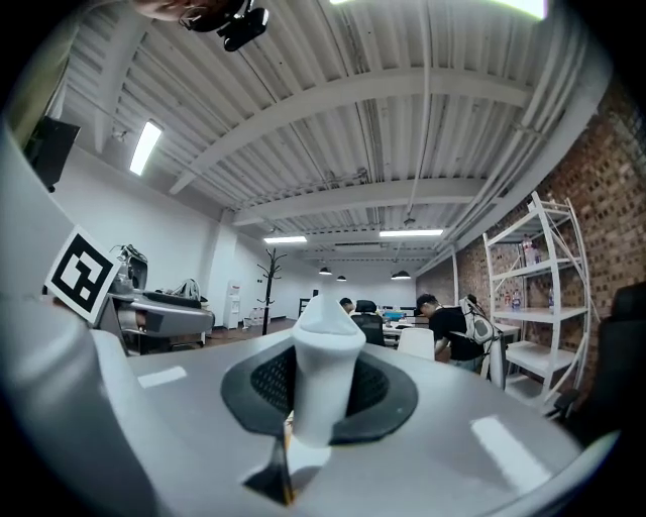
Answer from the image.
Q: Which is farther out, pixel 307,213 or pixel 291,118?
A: Pixel 307,213
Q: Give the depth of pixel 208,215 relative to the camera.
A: 2.91m
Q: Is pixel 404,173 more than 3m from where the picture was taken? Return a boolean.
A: False
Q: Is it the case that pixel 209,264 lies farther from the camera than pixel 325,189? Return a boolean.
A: True
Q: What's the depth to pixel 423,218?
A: 3.00m
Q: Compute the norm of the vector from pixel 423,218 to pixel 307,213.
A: 2.52m
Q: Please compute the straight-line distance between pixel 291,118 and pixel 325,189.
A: 1.45m
